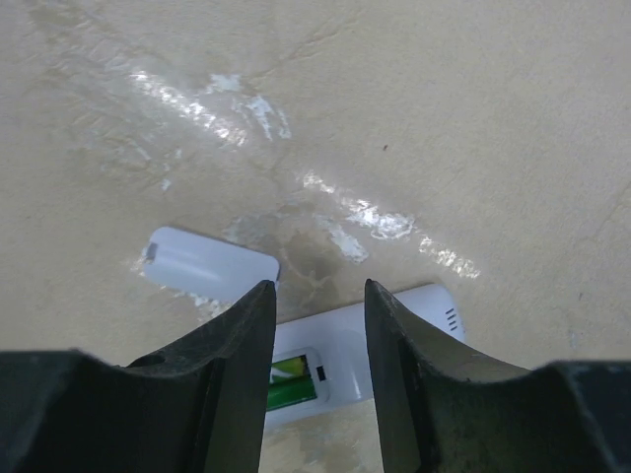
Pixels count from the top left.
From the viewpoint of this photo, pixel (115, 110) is 18 centimetres away.
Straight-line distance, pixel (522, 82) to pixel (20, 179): 24 centimetres.
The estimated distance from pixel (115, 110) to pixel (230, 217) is 7 centimetres.
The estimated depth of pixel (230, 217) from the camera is 19 centimetres.
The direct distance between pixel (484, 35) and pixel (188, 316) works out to 20 centimetres.
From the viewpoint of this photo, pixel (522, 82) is 19 centimetres away.
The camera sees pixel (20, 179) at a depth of 18 centimetres.
